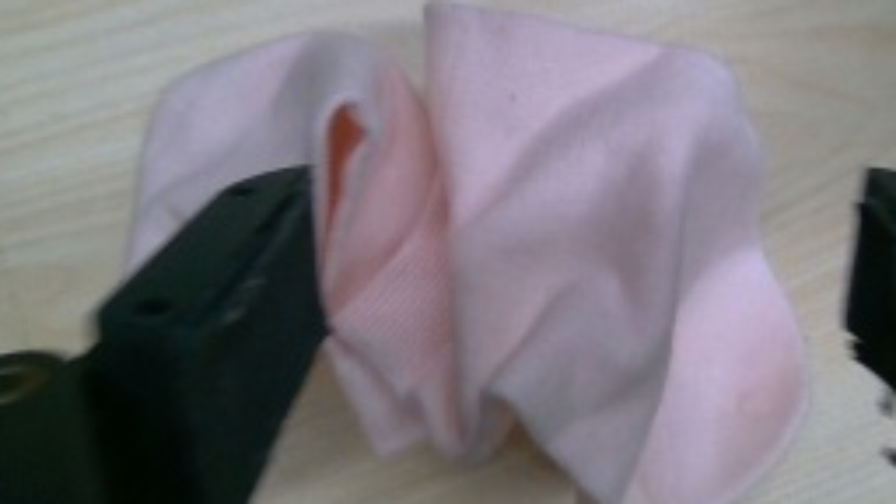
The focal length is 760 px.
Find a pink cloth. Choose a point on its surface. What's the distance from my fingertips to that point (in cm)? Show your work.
Where the fingertips would meet: pixel (586, 225), depth ≈ 11.4 cm
Pink cloth: pixel (554, 299), depth ≈ 12.2 cm
Ahead = object depth - fingertip depth = 12.2 - 11.4 = 0.8 cm
Right of the fingertips ≈ -0.4 cm
Down from the fingertips ≈ 1.2 cm
Total distance = sqrt(ahead^2 + right^2 + down^2) = sqrt(0.8^2 + (-0.4)^2 + 1.2^2) = 1.5 cm
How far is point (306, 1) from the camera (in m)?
0.187
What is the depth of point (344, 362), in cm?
13.8
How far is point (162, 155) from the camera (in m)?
0.162
